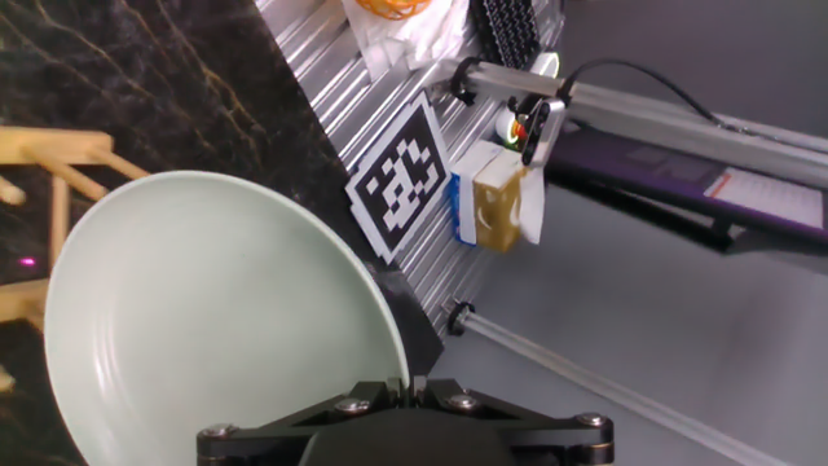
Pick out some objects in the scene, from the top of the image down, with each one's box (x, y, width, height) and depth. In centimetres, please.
1. white plastic bag: [343, 0, 125, 80]; 71.0 cm
2. tissue box: [449, 141, 76, 111]; 85.4 cm

